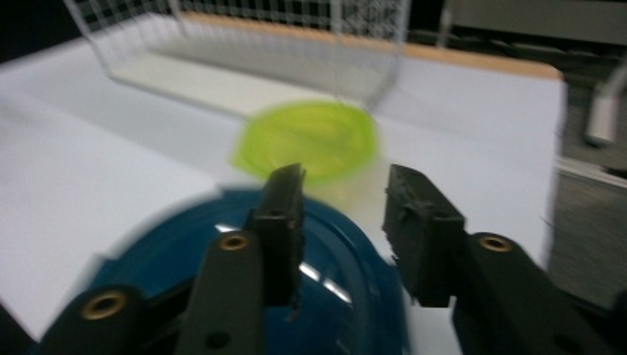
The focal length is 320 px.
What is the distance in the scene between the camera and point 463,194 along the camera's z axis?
270 millimetres

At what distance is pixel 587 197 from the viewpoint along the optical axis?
1077mm

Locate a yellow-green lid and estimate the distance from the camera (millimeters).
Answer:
(311,139), 252 millimeters

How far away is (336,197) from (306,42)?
0.349m

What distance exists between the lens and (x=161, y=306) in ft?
0.218

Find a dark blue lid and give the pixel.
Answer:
(329, 252)

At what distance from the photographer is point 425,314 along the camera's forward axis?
19.7 centimetres

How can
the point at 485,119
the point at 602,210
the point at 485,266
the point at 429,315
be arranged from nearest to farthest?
the point at 485,266 < the point at 429,315 < the point at 485,119 < the point at 602,210

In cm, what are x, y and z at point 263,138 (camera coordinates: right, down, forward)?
(-3.8, -3.1, 25.1)

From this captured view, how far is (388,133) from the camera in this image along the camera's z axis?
34.0cm

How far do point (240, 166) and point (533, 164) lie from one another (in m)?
0.261

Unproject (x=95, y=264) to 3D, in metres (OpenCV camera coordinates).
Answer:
(-0.166, 0.066, 0.244)

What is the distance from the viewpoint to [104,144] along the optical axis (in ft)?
1.189

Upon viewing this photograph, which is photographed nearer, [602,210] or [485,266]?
[485,266]

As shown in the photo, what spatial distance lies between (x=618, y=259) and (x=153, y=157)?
1.210 metres

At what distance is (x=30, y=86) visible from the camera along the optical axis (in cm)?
49.0

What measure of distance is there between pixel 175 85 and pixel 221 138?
0.139 metres

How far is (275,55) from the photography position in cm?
47.7

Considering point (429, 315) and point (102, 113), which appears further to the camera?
point (102, 113)
